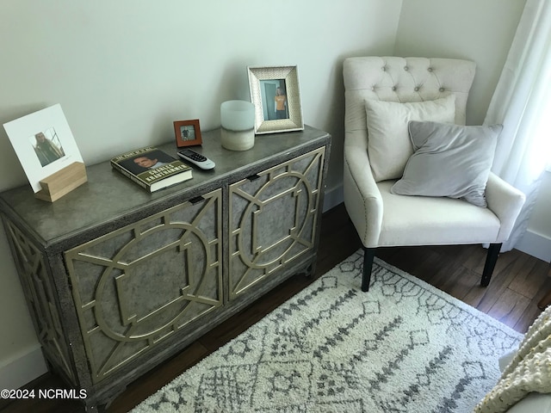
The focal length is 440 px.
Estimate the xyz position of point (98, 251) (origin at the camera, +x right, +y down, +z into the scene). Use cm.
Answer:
(-50, 13, 126)

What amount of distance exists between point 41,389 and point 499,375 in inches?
68.4

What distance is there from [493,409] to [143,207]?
1.08 m

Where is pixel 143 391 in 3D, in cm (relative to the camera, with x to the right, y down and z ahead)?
(-48, 67, 161)

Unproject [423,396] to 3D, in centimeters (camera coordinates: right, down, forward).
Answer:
(55, 71, 165)

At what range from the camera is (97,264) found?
1.27 m

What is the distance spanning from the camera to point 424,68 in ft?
7.88

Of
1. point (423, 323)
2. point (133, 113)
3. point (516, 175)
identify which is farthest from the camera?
point (516, 175)

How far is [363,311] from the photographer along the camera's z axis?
6.61ft

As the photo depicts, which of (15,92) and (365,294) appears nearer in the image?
(15,92)

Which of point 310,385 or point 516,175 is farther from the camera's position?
point 516,175

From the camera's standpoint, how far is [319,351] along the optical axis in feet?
5.88

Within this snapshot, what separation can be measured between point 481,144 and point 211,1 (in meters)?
1.38

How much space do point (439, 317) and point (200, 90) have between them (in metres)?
1.45

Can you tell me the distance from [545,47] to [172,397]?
88.1 inches

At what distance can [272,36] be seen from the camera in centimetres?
194

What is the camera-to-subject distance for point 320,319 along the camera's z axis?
1946 mm

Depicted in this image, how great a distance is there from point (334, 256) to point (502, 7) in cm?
153

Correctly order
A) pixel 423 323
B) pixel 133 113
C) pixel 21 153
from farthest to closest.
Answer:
1. pixel 423 323
2. pixel 133 113
3. pixel 21 153

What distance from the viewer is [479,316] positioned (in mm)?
2041

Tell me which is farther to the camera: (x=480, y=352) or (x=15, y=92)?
(x=480, y=352)

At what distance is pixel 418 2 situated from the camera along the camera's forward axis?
8.29 feet

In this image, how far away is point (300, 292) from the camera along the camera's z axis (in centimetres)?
209
